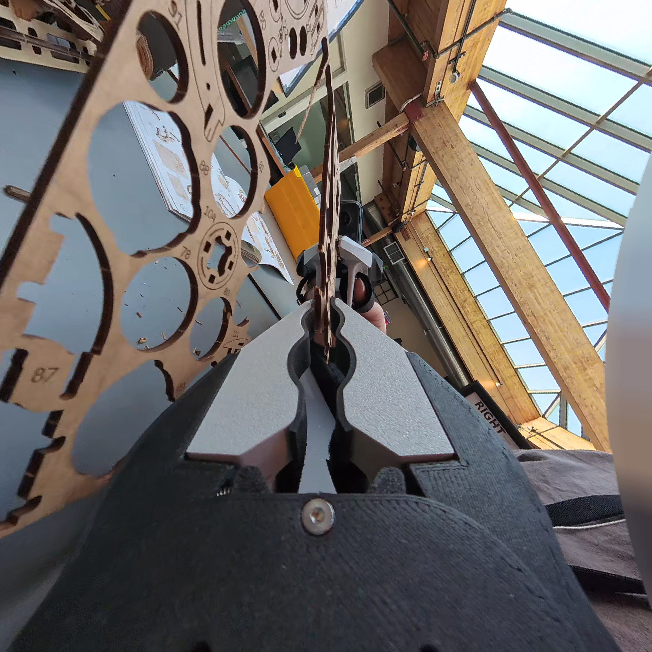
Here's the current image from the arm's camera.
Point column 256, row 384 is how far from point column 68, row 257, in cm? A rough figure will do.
10 centimetres
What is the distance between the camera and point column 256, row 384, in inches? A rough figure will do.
3 inches
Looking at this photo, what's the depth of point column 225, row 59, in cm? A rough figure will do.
249 centimetres
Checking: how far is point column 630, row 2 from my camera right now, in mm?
2761 millimetres
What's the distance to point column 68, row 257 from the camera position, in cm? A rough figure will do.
11 centimetres
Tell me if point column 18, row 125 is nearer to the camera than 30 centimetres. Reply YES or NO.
YES
